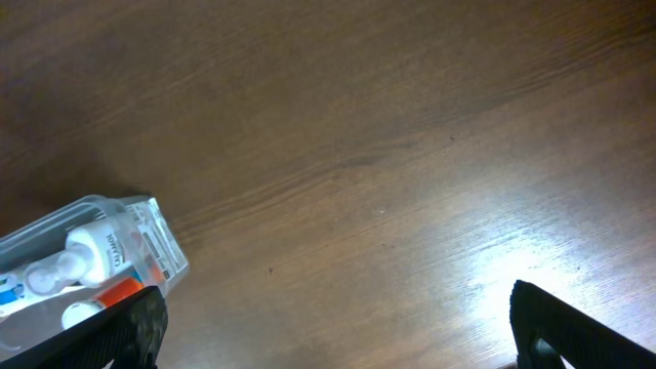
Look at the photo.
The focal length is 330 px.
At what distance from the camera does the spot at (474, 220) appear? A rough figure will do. 40 centimetres
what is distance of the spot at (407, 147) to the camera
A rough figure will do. 39 centimetres
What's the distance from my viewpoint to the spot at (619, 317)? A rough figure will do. 41 centimetres
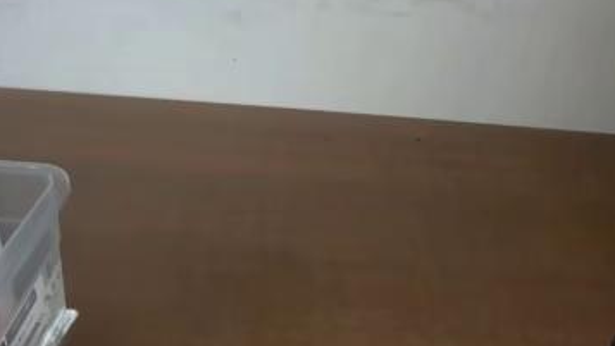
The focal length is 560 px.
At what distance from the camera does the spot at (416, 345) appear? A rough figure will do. 33 centimetres
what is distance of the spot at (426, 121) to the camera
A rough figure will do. 63 centimetres
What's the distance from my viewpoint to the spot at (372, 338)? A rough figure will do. 34 centimetres
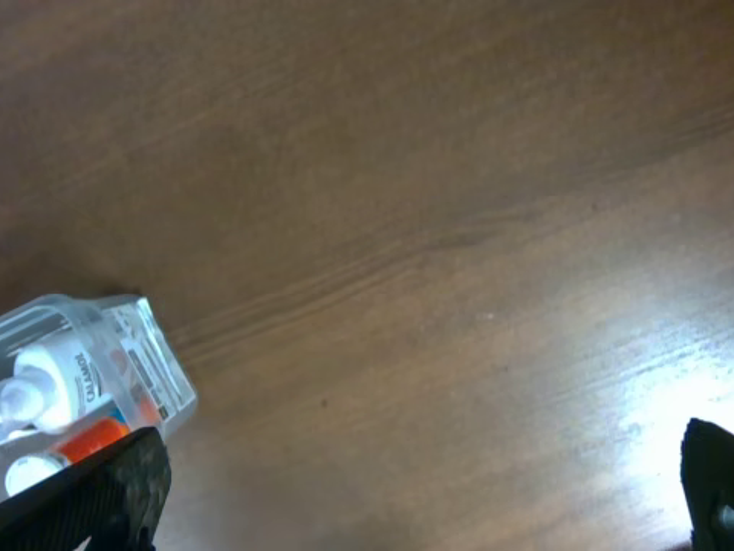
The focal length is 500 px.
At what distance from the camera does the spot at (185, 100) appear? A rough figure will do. 40 centimetres
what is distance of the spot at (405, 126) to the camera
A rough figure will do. 39 centimetres
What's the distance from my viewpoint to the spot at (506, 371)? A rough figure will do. 40 centimetres
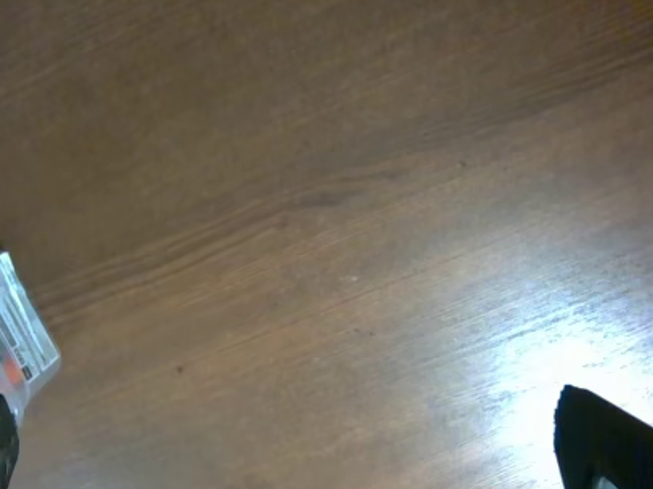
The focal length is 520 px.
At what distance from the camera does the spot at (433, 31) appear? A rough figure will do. 39 centimetres
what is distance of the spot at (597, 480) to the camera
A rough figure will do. 8 centimetres
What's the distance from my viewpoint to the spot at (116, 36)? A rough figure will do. 37 centimetres
